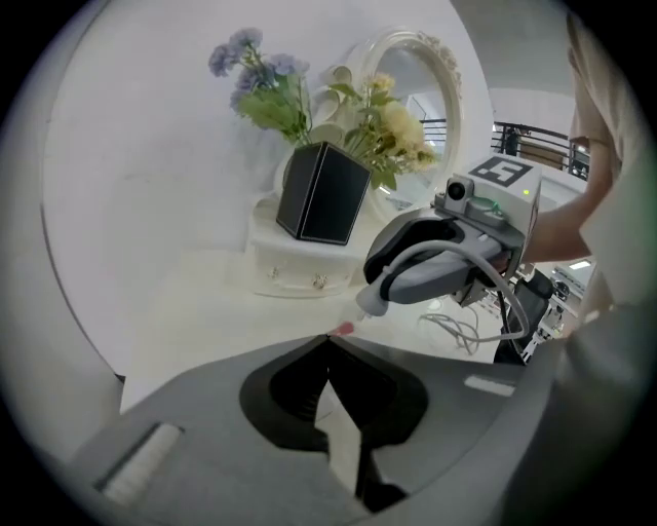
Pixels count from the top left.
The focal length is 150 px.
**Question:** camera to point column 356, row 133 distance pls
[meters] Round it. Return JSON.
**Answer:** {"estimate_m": 0.21}

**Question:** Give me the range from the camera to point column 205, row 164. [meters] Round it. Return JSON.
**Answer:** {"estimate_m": 0.21}

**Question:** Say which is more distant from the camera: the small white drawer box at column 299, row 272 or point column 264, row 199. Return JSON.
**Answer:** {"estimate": "point column 264, row 199"}

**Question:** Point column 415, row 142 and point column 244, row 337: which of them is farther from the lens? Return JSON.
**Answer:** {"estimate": "point column 415, row 142"}

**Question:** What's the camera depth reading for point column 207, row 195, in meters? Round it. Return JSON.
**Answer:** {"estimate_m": 0.24}

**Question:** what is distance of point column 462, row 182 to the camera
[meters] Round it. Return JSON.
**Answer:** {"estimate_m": 0.11}

